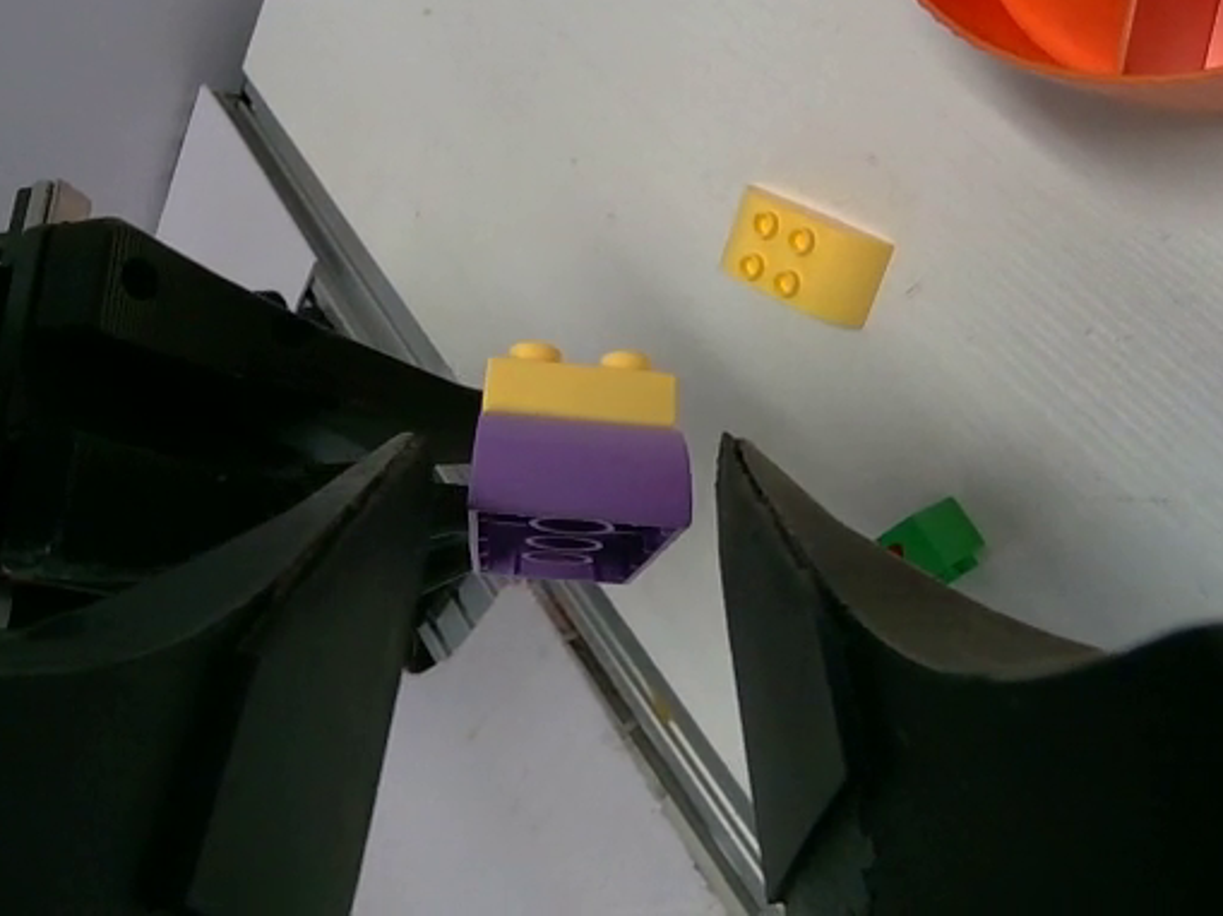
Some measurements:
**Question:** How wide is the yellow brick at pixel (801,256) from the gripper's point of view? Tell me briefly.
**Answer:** Just about 0.032 m.

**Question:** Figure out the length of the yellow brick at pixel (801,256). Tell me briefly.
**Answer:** Looks like 0.057 m.

